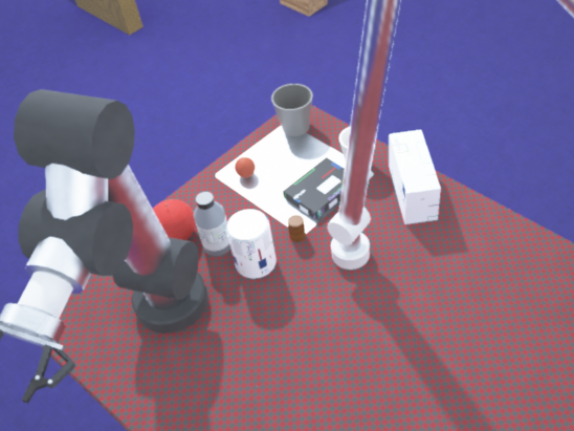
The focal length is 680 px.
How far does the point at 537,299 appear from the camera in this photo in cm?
113.9

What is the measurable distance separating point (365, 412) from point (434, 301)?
23.7 cm

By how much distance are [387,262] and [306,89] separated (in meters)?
0.44

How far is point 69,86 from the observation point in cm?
281.1

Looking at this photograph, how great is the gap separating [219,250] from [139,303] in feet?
0.57

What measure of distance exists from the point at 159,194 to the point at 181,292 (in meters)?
1.28

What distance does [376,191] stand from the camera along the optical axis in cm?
134.2

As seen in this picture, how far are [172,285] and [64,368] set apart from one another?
0.28 m

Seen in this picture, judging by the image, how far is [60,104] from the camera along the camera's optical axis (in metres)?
0.83

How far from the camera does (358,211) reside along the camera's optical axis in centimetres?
111.9

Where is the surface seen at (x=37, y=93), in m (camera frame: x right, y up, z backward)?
(-0.300, 0.146, -0.853)

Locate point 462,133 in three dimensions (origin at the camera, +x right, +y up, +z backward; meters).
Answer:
(0.623, 0.291, -2.405)

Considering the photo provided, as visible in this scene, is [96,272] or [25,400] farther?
[96,272]

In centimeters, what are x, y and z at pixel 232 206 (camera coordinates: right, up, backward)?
(-10.7, 1.8, -135.7)

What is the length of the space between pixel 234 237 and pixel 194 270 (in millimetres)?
85

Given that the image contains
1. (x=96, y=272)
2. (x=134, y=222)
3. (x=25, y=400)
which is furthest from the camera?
(x=134, y=222)

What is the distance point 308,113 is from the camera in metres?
1.44

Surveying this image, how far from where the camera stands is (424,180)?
122.8cm

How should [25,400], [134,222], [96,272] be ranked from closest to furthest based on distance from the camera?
[25,400]
[96,272]
[134,222]

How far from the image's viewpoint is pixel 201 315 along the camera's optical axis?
1.19m

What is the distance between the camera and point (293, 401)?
1067 millimetres

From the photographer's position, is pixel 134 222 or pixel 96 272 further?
pixel 134 222
